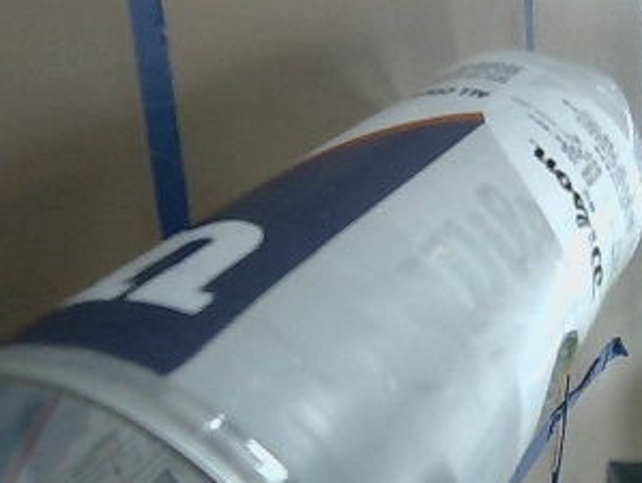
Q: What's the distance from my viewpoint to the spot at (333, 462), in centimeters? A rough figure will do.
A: 13 centimeters
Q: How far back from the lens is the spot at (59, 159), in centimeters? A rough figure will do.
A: 18 centimeters
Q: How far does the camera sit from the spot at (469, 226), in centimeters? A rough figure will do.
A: 18 centimeters
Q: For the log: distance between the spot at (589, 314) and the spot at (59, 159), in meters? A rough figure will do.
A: 0.11 meters
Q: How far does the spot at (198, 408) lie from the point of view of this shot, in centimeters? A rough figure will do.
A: 12 centimeters
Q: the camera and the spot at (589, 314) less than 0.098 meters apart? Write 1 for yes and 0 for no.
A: 0
